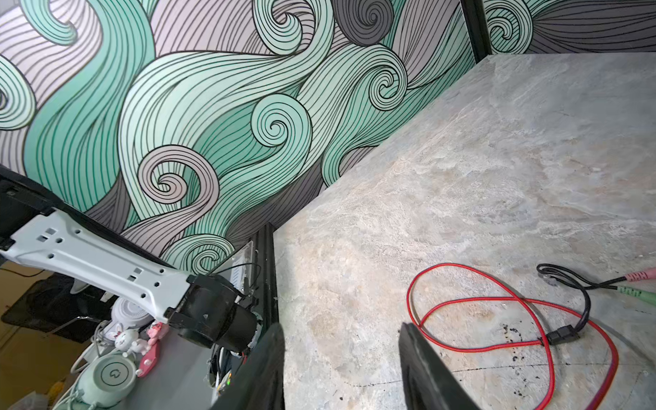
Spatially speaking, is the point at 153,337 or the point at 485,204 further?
the point at 153,337

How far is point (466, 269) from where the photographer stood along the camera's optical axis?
0.30 m

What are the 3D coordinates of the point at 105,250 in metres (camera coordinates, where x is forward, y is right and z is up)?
(0.340, -0.297, -0.056)

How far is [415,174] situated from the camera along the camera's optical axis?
46.8cm

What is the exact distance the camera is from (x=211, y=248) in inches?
28.40

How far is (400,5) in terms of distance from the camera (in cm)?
53.7

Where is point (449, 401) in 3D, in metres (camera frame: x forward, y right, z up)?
(0.063, 0.032, -0.048)

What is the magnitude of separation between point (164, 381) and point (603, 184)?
2.658 ft

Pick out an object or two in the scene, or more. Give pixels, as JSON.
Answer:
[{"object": "red cord", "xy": [507, 321]}]

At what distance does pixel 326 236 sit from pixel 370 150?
0.30 m

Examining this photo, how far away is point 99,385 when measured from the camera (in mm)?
537

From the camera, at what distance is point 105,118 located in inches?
20.61

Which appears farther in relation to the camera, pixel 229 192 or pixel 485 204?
pixel 229 192

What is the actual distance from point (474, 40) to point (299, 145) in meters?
0.52

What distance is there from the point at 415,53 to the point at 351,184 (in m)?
0.35

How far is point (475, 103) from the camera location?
49.4cm

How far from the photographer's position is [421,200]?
1.371 feet

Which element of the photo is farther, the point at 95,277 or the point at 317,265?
the point at 317,265
